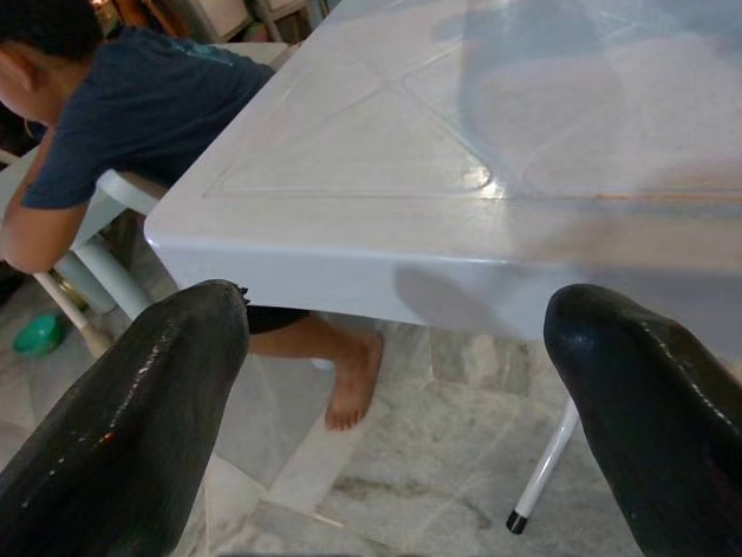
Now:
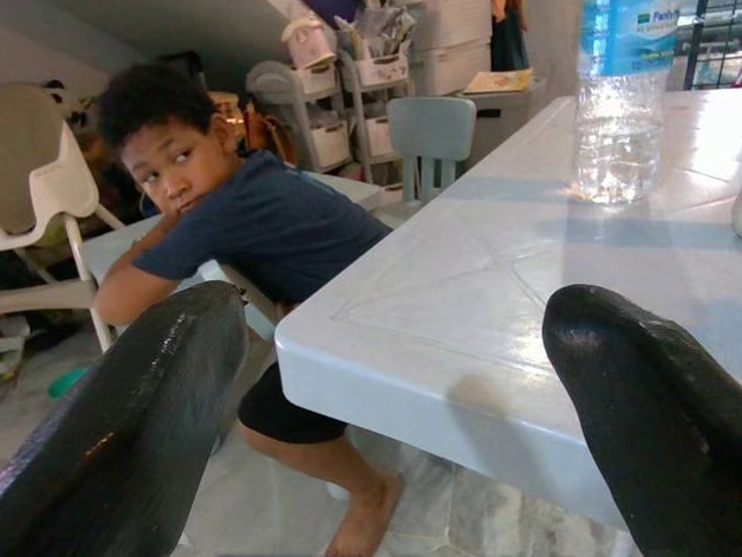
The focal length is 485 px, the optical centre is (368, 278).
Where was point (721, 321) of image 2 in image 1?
[639, 84]
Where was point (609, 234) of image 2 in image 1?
[515, 15]
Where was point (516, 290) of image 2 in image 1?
[410, 108]
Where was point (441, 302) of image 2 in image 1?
[326, 144]
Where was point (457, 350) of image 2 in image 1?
[346, 195]
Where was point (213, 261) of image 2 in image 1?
[110, 171]
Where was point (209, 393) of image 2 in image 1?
on the gripper
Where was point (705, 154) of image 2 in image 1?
out of view
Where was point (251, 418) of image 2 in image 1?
hidden
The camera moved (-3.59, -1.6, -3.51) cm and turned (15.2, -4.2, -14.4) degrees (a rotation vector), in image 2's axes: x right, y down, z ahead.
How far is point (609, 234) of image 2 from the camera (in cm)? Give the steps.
In image 1: (515, 15)
Lens distortion: small
With the camera's turn undone = (515, 15) rotated by (-15.2, 4.2, 14.4) degrees = (582, 202)
Shift in y = 202 - 234 = -32 px
Pixels from centre = 202 - 278 = -76 px
Depth = (focal length * move down - pixels from centre * move ahead) / shift = (485 * (-1.6) - (-76) * (-3.51)) / (-32) = (-776 - 266.76) / (-32) = -1042.76 / (-32) = 32.6 cm
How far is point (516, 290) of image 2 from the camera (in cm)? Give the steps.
In image 1: (410, 108)
Lens distortion: small
With the camera's turn undone = (410, 108) rotated by (-15.2, 4.2, 14.4) degrees = (467, 260)
Shift in x = 467 - 516 = -49 px
Pixels from centre = 467 - 368 = 99 px
Depth = (focal length * move right - pixels from centre * move ahead) / shift = (485 * (-3.59) - 99 * (-3.51)) / (-49) = (-1741.15 - (-347.49)) / (-49) = -1393.66 / (-49) = 28.4 cm
